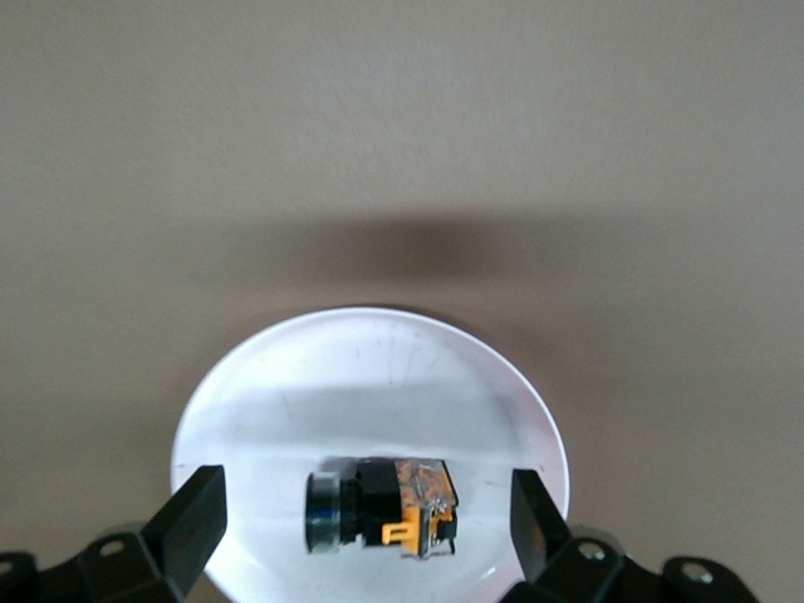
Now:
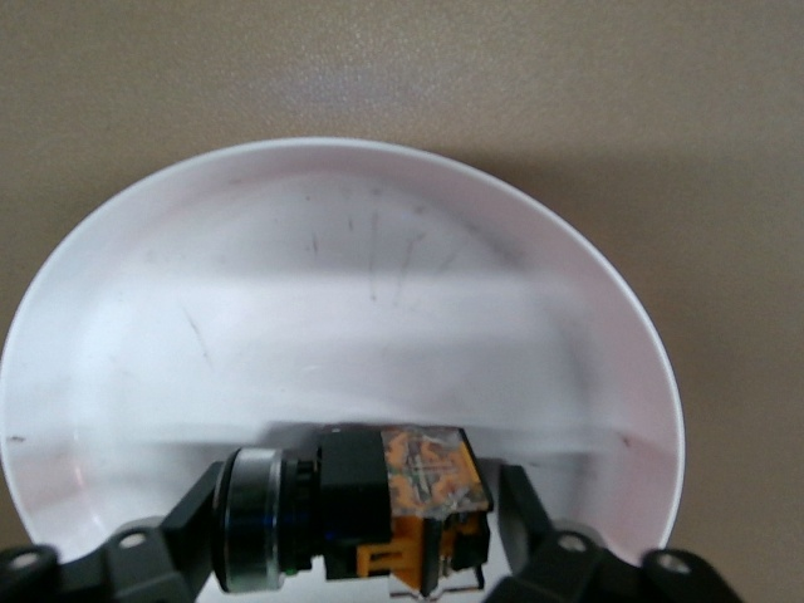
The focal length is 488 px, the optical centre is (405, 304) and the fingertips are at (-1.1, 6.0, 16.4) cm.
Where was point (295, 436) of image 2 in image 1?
[342, 465]
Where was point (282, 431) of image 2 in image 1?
[333, 462]
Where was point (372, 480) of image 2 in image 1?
[391, 490]
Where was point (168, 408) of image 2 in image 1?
[265, 447]
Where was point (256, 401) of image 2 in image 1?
[319, 443]
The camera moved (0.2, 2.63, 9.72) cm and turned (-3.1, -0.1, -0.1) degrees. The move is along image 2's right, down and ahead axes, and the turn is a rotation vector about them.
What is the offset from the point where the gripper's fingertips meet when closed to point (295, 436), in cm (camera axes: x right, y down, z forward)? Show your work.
In image 1: (342, 465)
Lens distortion: small
Without the rotation = (342, 465) rotated by (3.1, 0.1, 0.1) degrees = (344, 436)
Disparity in x = 344 - 295 = 49 px
Pixels from centre = 344 - 405 = -61 px
Depth = (focal length * move right - pixels from centre * move ahead) / disparity = (488 * 0.2 - (-61) * 9.72) / 49 = (97.6 - (-592.92)) / 49 = 690.52 / 49 = 14.1 cm
Right of the camera = (x - centre x) * depth / focal length = (295 - 405) * 14.1 / 488 = -3.2 cm
Down from the camera = (y - centre y) * depth / focal length = (436 - 304) * 14.1 / 488 = 3.8 cm
From the fingertips = (right, down, depth) - fingertips = (-3.2, 3.8, 14.1) - (-1.1, 6.0, 16.4) = (-2.1, -2.2, -2.3) cm
If I closed now, would that point be between the fingertips? no
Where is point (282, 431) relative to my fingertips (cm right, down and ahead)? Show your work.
In image 1: (333, 462)
Lens distortion: small
Without the rotation = (333, 462) rotated by (3.1, 0.1, 0.1) degrees = (335, 433)
Disparity in x = 335 - 282 = 53 px
Pixels from centre = 335 - 405 = -70 px
Depth = (focal length * move right - pixels from centre * move ahead) / disparity = (488 * 0.2 - (-70) * 9.72) / 53 = (97.6 - (-680.4)) / 53 = 778 / 53 = 14.7 cm
Right of the camera = (x - centre x) * depth / focal length = (282 - 405) * 14.7 / 488 = -3.7 cm
Down from the camera = (y - centre y) * depth / focal length = (431 - 304) * 14.7 / 488 = 3.8 cm
From the fingertips = (right, down, depth) - fingertips = (-3.7, 3.8, 14.7) - (-1.1, 6.0, 16.4) = (-2.6, -2.2, -1.7) cm
If I closed now, would that point be between the fingertips? no
